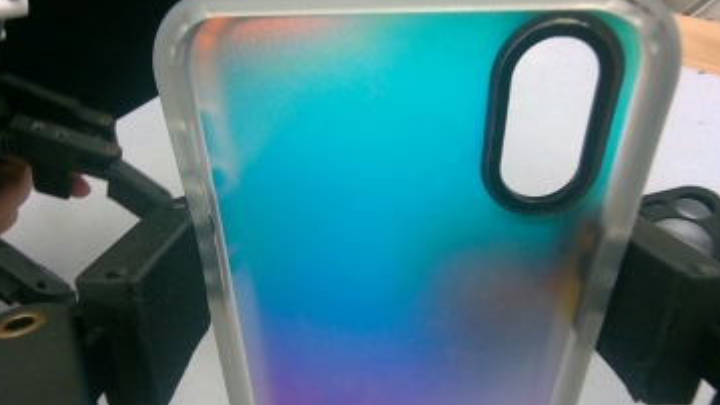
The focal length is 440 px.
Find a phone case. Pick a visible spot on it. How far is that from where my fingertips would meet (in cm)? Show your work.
Where the fingertips would meet: pixel (386, 259), depth ≈ 11.2 cm
Phone case: pixel (410, 281), depth ≈ 8.4 cm
Ahead = object depth - fingertip depth = 8.4 - 11.2 = -2.8 cm
Right of the fingertips ≈ 0.2 cm
Down from the fingertips ≈ 0.2 cm
Total distance = √(ahead² + right² + down²) = √((-2.8)² + 0.2² + 0.2²) = 2.8 cm
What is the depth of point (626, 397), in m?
0.20
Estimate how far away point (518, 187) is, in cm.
28.6
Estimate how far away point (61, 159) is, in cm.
21.7
